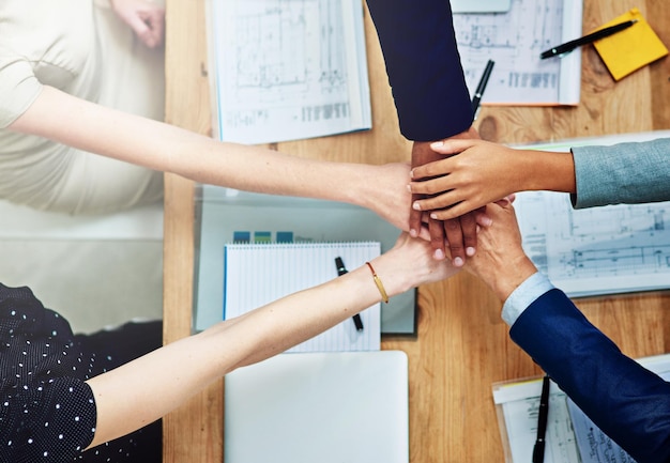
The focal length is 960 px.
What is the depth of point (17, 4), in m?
1.050
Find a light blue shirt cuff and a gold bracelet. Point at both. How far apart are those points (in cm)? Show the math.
Light blue shirt cuff: pixel (524, 296), depth ≈ 103.6 cm
Gold bracelet: pixel (378, 283), depth ≈ 106.8 cm
Offset across the image ≈ 15.7 cm
Depth offset = 106.8 - 103.6 = 3.2 cm
Distance = sqrt(offset across the image^2 + depth offset^2) = sqrt(15.7^2 + 3.2^2) = 16.0 cm
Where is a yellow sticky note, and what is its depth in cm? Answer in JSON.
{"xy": [629, 46], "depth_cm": 117.3}
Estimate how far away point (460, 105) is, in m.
1.044
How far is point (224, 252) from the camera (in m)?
1.144
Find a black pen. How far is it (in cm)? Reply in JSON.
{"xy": [587, 40], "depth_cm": 116.4}
